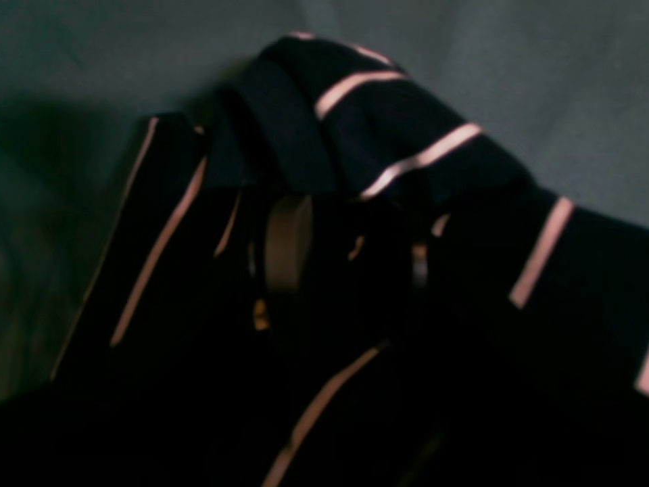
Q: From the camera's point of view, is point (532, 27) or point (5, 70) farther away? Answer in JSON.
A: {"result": "point (5, 70)"}
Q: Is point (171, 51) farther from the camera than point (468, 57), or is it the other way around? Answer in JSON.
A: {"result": "point (171, 51)"}
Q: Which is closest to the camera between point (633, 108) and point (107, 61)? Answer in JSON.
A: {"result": "point (633, 108)"}
